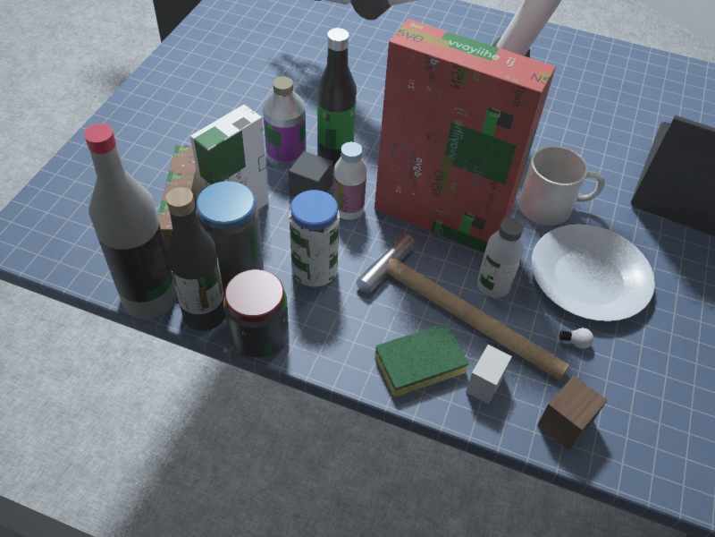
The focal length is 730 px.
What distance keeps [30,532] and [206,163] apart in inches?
21.33

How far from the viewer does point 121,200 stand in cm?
83.6

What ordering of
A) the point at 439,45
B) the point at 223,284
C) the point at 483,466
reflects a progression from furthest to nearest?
the point at 483,466
the point at 223,284
the point at 439,45

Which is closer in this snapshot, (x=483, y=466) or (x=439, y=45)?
(x=439, y=45)

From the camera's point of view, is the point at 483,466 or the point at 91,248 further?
the point at 483,466

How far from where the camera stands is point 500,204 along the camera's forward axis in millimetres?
1009

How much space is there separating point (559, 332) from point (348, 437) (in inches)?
38.37

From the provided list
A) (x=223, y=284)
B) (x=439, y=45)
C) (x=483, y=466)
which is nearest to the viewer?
(x=439, y=45)

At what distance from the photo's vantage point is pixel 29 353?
1984 mm

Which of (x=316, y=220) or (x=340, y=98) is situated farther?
(x=340, y=98)

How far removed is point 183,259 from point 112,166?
13.9cm

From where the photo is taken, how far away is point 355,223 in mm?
1121

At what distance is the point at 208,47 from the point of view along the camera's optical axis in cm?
138.0

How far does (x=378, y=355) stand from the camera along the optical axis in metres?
0.956

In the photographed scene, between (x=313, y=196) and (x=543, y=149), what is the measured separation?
0.386 m

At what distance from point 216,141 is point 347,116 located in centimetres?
23.6

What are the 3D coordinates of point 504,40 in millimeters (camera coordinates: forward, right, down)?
(1104, 223, -346)

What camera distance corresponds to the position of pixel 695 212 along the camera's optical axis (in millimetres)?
1111

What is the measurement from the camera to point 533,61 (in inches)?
34.95

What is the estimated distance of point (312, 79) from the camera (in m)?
1.335

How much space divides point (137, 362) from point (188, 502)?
1.414 feet

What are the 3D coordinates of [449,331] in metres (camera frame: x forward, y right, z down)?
(0.975, 0.123, 0.085)

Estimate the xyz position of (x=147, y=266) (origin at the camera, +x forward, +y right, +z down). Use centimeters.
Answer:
(91.7, -26.4, -0.3)
